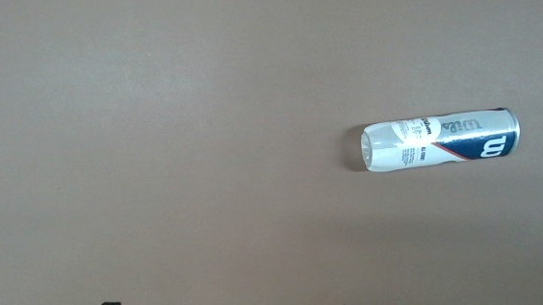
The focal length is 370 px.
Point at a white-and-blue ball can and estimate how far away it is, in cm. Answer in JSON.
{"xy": [441, 139], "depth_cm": 53.8}
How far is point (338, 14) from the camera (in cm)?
57.8
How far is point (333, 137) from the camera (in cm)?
61.1
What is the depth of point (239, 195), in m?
0.628
